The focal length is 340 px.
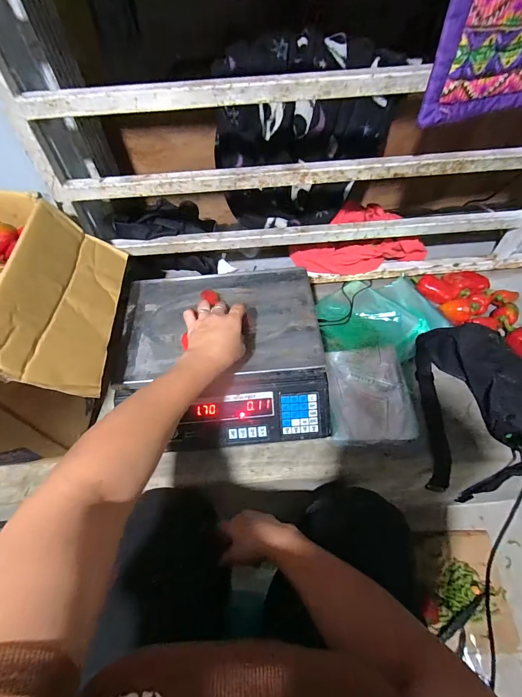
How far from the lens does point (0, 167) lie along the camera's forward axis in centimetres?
56.6

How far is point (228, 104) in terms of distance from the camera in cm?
45.7

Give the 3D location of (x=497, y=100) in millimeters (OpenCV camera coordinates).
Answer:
(328, -343, 467)

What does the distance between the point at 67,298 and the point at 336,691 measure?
1.652ft

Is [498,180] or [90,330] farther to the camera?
[498,180]

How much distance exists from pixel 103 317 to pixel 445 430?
0.571 meters

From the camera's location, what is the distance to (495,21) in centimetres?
38.5

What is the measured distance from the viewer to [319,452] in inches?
21.57

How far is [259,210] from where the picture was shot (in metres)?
0.681

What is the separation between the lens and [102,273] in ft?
1.769

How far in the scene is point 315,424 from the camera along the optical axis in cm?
53.9

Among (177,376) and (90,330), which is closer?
(177,376)

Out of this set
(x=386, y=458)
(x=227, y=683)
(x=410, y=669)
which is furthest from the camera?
(x=386, y=458)

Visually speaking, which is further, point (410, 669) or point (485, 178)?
point (485, 178)

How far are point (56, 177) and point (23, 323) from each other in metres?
0.267

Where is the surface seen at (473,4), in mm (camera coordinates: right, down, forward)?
(236, -381, 374)

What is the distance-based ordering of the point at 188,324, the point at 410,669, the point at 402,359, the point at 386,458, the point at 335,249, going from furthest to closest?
the point at 335,249
the point at 402,359
the point at 386,458
the point at 188,324
the point at 410,669

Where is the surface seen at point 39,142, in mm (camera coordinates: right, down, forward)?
(-321, -298, 488)

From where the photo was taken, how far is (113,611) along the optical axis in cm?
39.3

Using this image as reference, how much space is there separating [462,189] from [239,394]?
74.3 centimetres

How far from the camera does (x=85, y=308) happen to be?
0.489 m

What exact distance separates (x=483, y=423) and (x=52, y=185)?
793mm

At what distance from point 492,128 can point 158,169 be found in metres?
0.792
